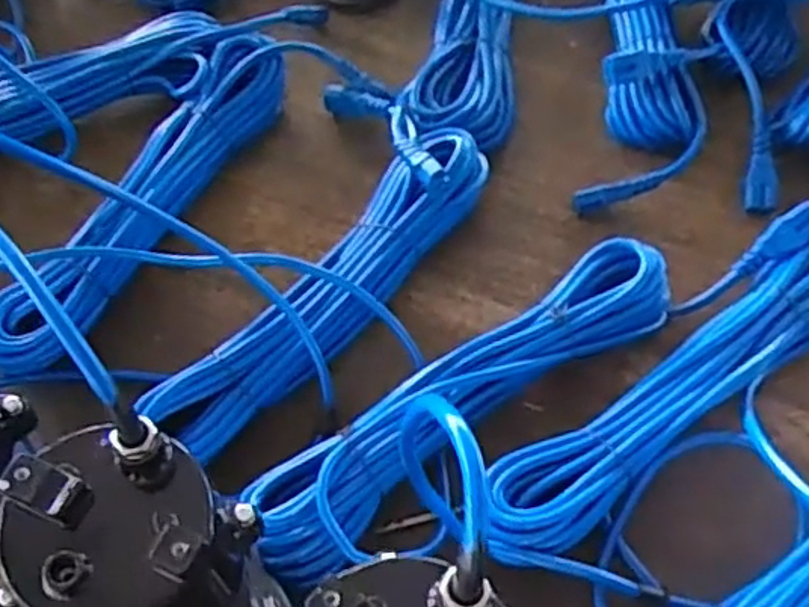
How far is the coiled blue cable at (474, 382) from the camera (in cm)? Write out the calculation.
Edges: (260, 551), (667, 268)
Real span ≈ 33.0 cm
Span in the image = √((667 - 260)² + (551 - 268)²) = 496 px
Focal length ≈ 870 px
Distance from the camera = focal length × real span / span in the image = 870 × 33.0 / 496 = 57.9 cm
